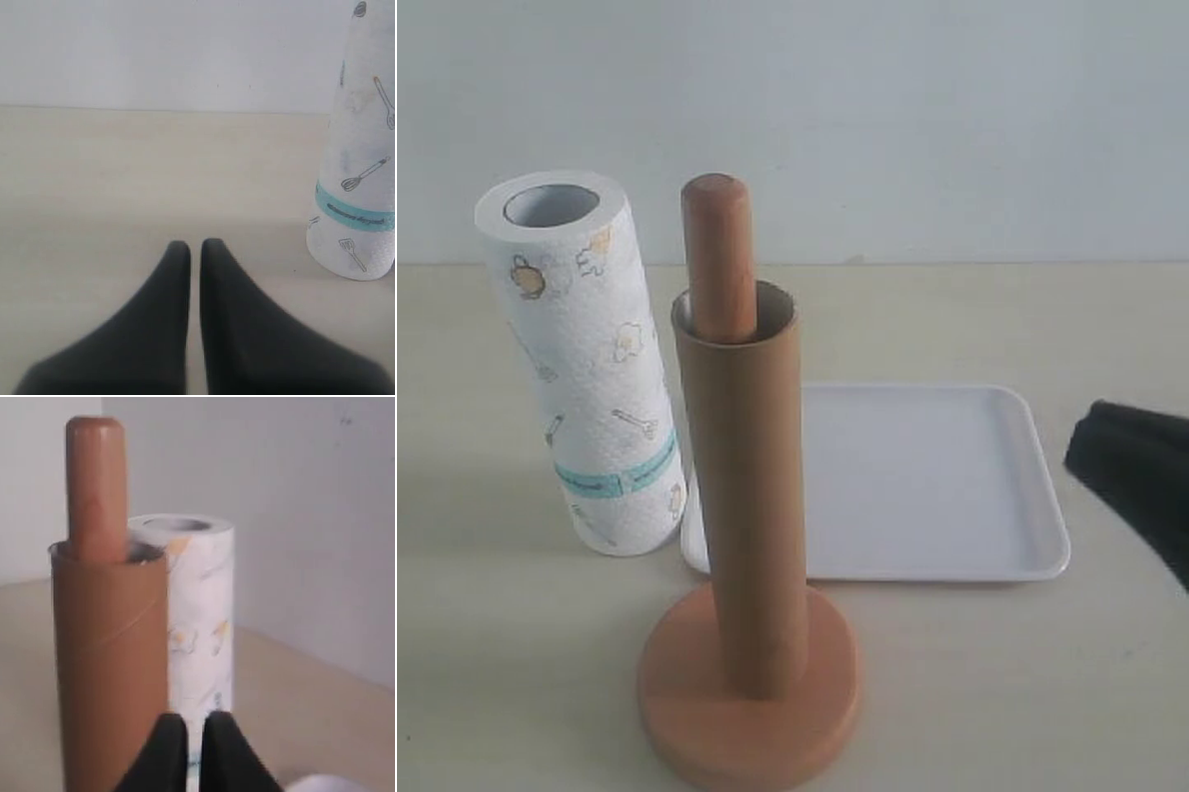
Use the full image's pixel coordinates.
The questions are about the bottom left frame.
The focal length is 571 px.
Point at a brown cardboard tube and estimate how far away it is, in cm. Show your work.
Location: (108, 683)
Endpoints: (58, 686), (167, 680)
Apparent size = sqrt((167 - 58)^2 + (686 - 680)^2) = 109 px
Actual size: about 4.7 cm
Depth = focal length * actual size / apparent size = 571 * 4.7 / 109 = 24.6 cm
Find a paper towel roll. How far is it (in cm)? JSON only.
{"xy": [200, 626], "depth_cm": 40.0}
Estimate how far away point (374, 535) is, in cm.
68.7
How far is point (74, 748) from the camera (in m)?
0.253
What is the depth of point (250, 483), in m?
0.826
